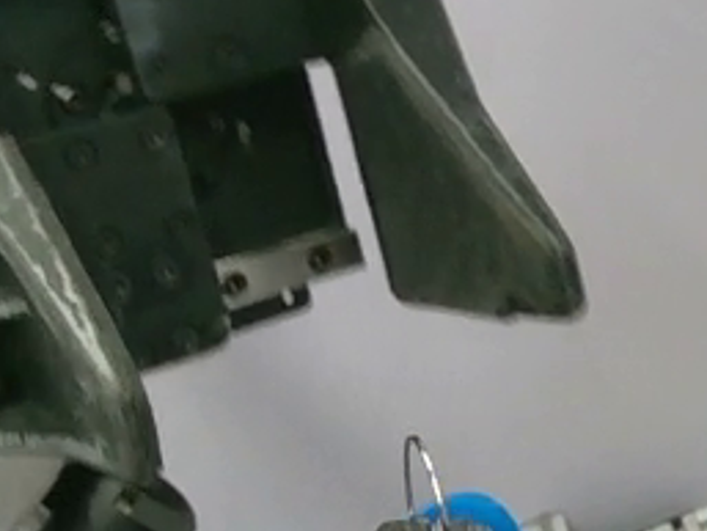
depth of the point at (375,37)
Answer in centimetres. 22.1
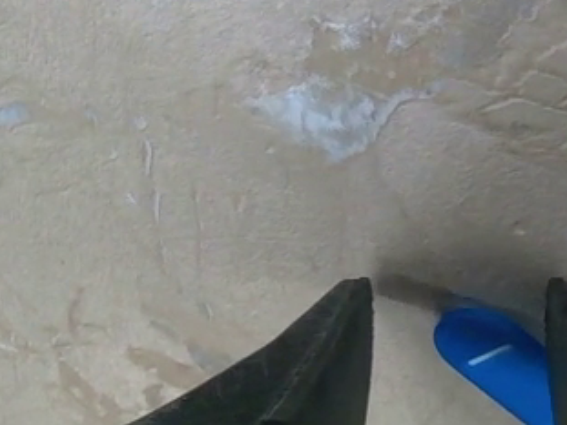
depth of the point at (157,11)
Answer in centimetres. 14.2
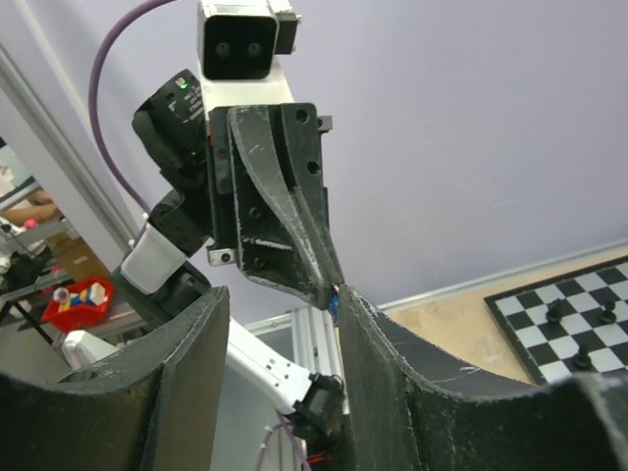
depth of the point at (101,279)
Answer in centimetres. 119.4
